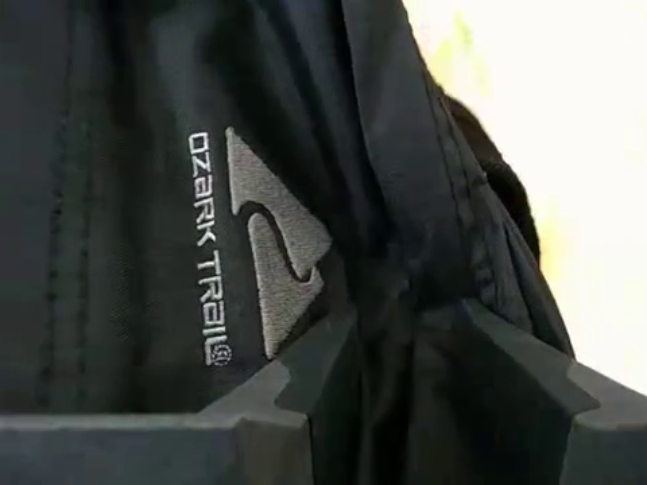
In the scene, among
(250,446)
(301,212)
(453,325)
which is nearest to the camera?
(250,446)

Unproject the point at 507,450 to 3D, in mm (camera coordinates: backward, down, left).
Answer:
(-74, 37, -33)

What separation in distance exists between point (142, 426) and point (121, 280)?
0.10 metres

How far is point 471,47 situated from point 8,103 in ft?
0.53

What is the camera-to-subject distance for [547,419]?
0.06m

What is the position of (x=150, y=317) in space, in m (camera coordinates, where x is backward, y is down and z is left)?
(-0.121, 0.020, 0.046)

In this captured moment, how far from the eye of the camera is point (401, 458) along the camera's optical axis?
0.09m

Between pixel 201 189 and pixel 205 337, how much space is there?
4.4cm

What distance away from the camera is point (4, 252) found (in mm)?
129

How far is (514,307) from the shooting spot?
95 millimetres

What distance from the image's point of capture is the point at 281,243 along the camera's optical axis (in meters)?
0.12

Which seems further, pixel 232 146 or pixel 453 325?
pixel 232 146

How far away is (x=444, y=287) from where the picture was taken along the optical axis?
0.10 metres

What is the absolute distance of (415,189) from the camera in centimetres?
10.7

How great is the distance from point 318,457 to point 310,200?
0.263ft

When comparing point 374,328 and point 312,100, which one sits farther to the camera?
point 312,100

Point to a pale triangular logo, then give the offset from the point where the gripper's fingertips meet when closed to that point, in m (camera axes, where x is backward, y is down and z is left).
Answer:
(271, 243), offset (-0.015, -0.020, 0.036)

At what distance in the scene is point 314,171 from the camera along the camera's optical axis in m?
0.13
